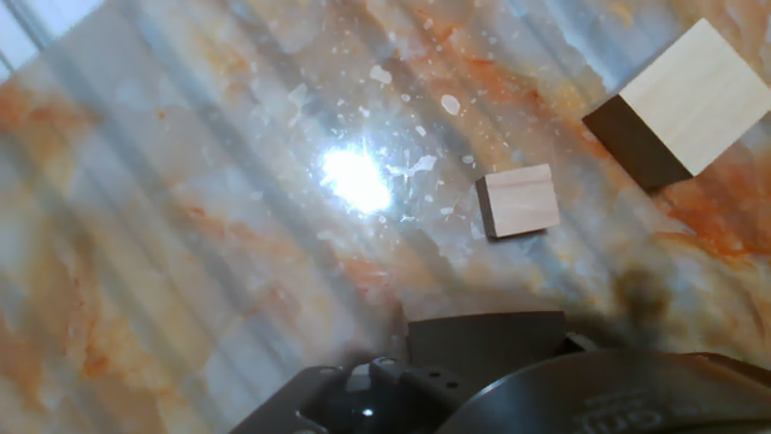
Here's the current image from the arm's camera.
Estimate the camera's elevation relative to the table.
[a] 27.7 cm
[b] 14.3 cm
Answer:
[a] 27.7 cm
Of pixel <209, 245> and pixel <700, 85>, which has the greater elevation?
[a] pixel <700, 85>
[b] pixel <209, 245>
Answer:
[a] pixel <700, 85>
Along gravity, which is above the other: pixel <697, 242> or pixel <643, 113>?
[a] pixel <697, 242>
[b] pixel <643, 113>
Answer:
[b] pixel <643, 113>
